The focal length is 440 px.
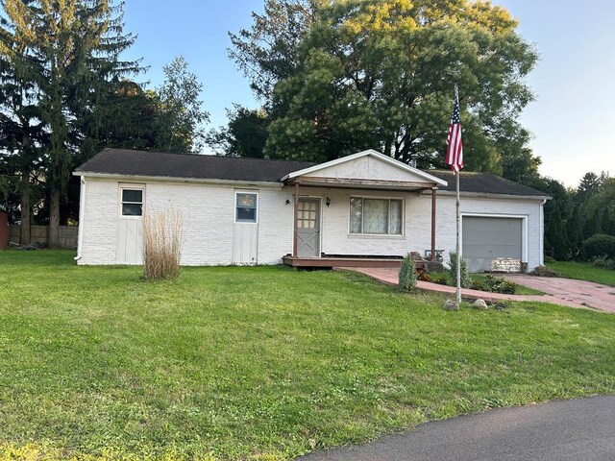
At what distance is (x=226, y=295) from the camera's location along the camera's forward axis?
753 cm

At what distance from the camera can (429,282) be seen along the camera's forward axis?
33.0ft

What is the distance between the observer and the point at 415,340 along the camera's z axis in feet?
18.1

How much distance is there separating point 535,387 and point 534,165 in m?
34.7

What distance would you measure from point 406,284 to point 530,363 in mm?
3827

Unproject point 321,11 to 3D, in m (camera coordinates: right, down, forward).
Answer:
(0.78, -12.22, 24.30)

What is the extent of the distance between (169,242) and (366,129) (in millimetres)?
14837

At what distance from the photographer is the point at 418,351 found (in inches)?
201

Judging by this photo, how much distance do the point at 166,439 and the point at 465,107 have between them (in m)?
23.3

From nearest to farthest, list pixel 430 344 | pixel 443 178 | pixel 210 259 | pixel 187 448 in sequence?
pixel 187 448, pixel 430 344, pixel 210 259, pixel 443 178

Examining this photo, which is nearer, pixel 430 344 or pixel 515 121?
pixel 430 344

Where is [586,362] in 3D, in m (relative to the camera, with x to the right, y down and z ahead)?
(3.29, 1.56, 5.14)

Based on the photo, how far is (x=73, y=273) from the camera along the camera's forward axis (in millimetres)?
10047

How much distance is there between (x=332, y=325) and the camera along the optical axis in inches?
236

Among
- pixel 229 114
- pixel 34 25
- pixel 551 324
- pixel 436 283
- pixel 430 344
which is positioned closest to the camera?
pixel 430 344

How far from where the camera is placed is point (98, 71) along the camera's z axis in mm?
25781

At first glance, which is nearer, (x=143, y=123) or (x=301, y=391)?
(x=301, y=391)

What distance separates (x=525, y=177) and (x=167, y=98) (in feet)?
80.6

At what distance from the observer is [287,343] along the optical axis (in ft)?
16.9

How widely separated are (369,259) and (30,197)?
20.0m

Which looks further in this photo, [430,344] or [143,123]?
[143,123]

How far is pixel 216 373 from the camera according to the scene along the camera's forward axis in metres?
4.14

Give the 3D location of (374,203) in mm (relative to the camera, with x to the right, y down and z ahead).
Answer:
(2297, -942, 15016)
